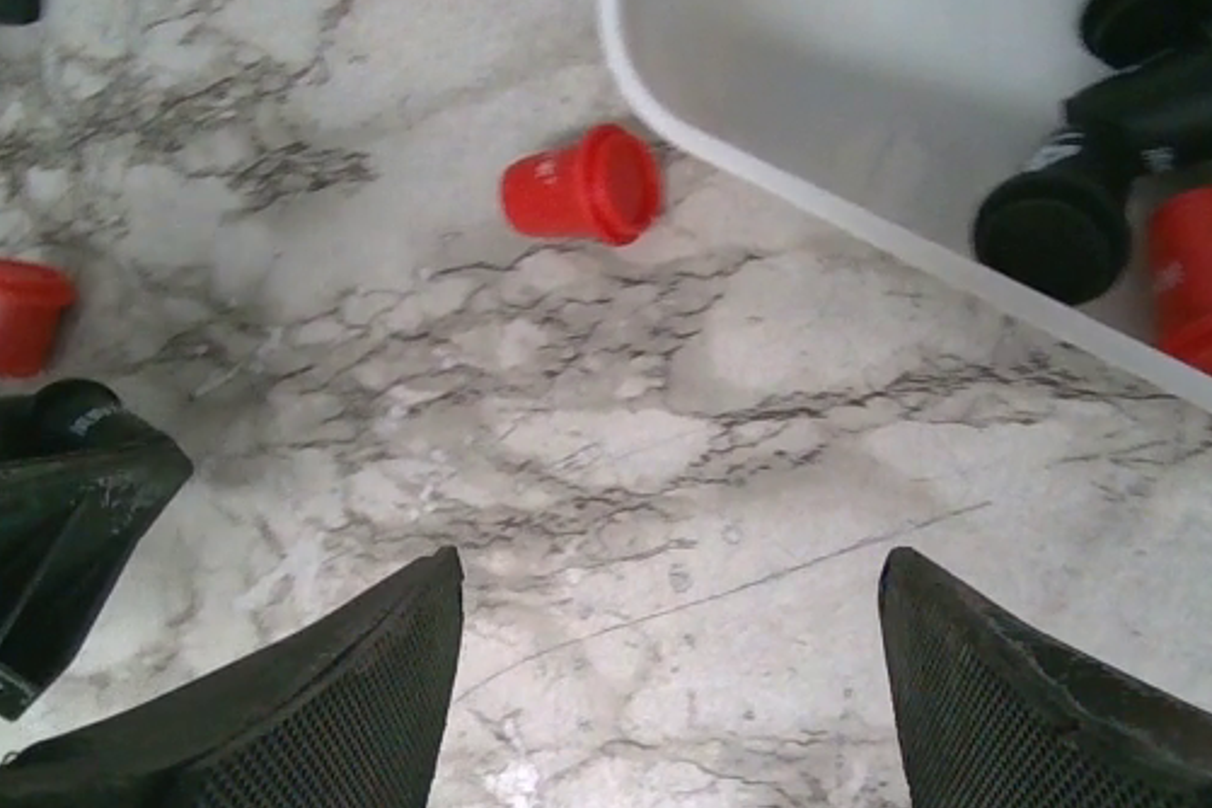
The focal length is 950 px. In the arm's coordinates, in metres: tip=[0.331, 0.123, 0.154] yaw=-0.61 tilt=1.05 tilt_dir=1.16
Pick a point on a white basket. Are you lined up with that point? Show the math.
White basket: pixel (801, 49)
Where the gripper would land if lowered vertically: (829, 587)
Offset right in the image ≈ -0.001 m
Offset up in the image ≈ 0.163 m
Image right, in the arm's axes = (cos(yaw), sin(yaw)) = (cos(-0.61), sin(-0.61)) = (0.820, -0.573)
Image up, in the arm's axes = (-sin(yaw), cos(yaw)) = (0.573, 0.820)
Move = offset right * image right + offset up * image up = -0.001 * (0.820, -0.573) + 0.163 * (0.573, 0.820) = (0.093, 0.134) m
New position = tip + move = (0.331, 0.123) + (0.093, 0.134) = (0.424, 0.257) m
Length of the move = sqrt(0.093^2 + 0.134^2) = 0.163 m
Lined up (within 0.02 m)? 0.163 >= 0.02, so no
